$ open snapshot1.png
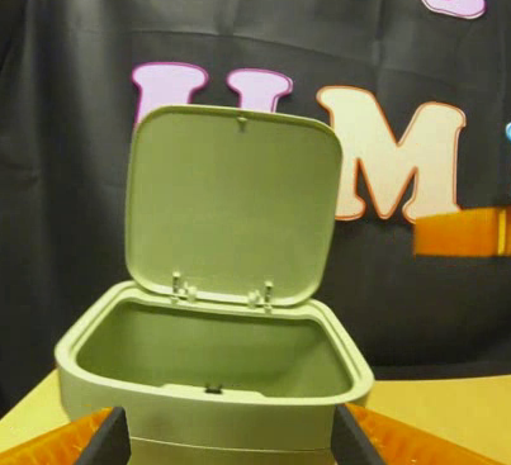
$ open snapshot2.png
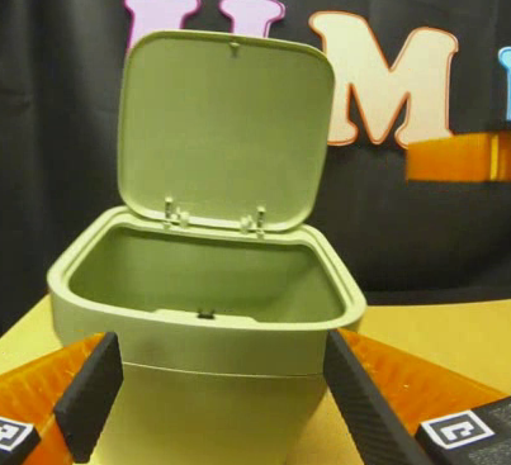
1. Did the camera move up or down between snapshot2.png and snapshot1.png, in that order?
up
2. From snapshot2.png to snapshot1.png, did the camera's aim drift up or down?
up
